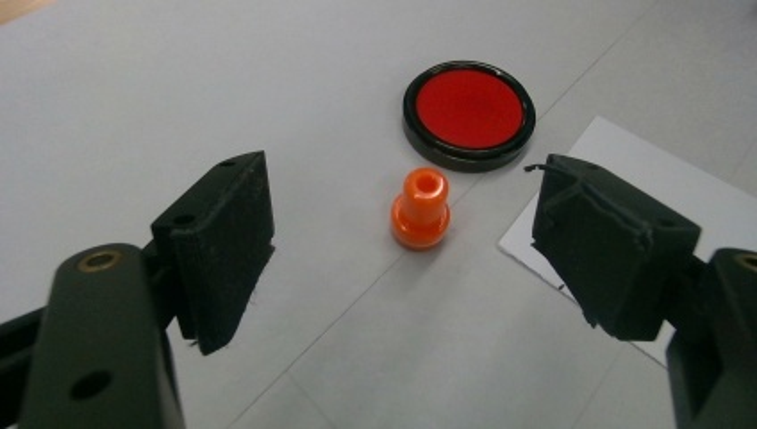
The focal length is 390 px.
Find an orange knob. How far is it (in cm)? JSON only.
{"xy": [418, 208], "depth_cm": 15.4}
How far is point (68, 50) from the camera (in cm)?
23.9
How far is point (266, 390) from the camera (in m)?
0.147
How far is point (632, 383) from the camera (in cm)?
14.9
